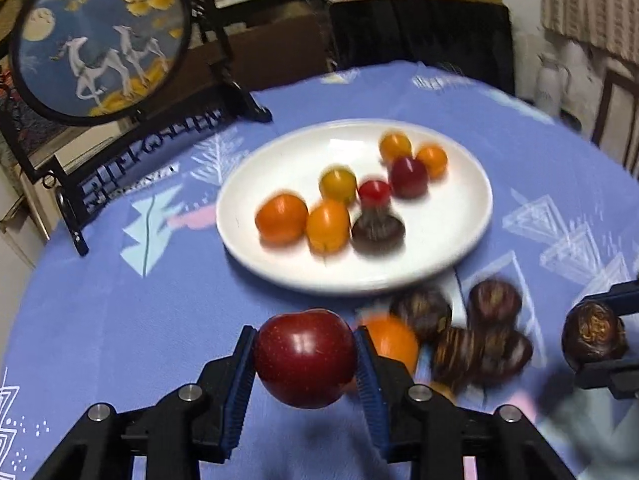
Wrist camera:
Question: Any idea how wide the orange fruit @ (281, 219) is?
Answer: about 0.043 metres

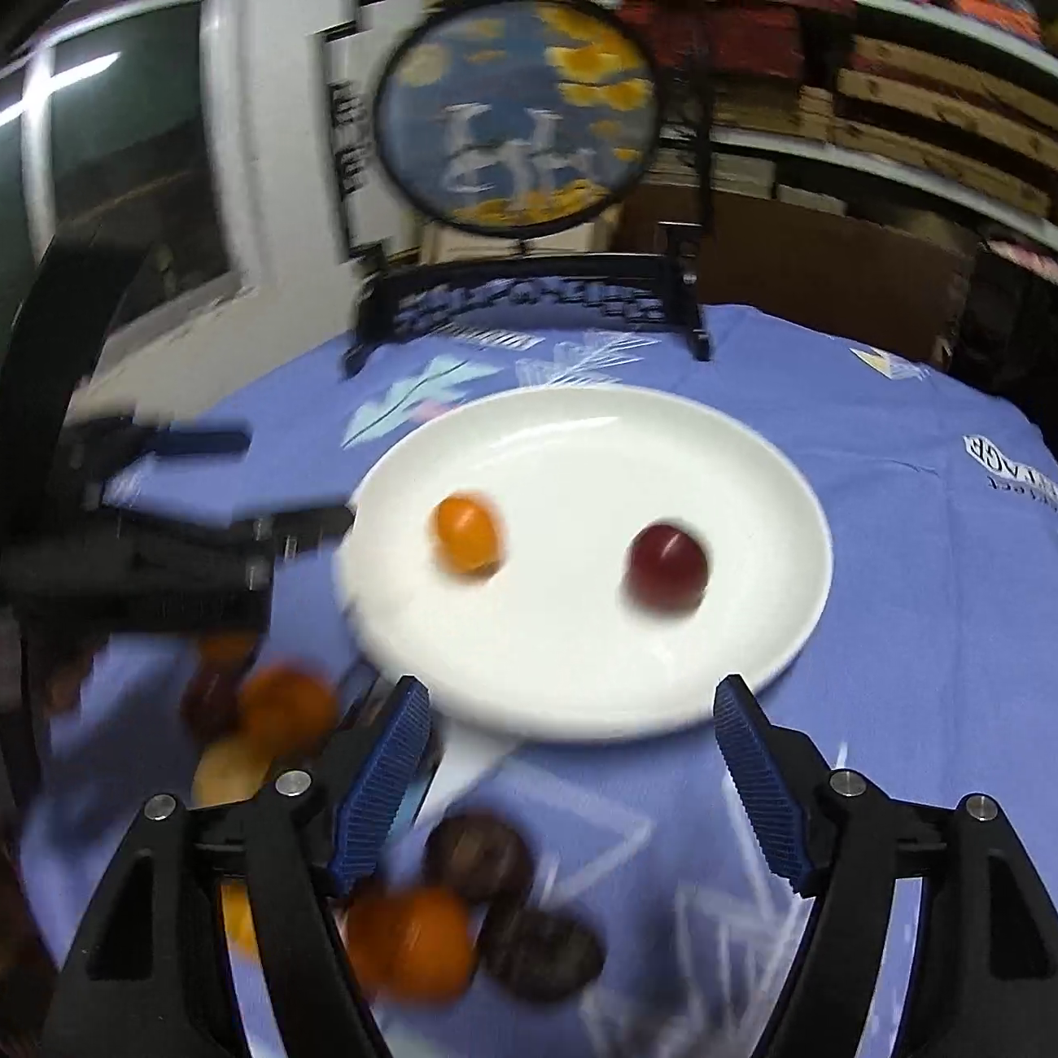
Question: Any idea how wide the dark red round fruit @ (667, 570) is?
Answer: about 0.037 metres

